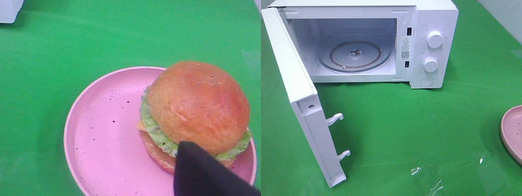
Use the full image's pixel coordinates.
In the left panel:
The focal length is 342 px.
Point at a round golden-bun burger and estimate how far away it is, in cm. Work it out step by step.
Pixel: (196, 115)
Edge pixels: (139, 119), (250, 115)
Apparent size = √((250 − 139)² + (119 − 115)²) = 111 px
Physical size ≈ 10.7 cm
Distance from the camera = focal length × physical size / apparent size = 342 × 10.7 / 111 = 33.0 cm
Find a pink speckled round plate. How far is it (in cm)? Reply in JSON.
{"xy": [114, 162], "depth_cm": 39.5}
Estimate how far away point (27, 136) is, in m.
0.42
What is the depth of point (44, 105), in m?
0.45
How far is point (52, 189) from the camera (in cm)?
37.6
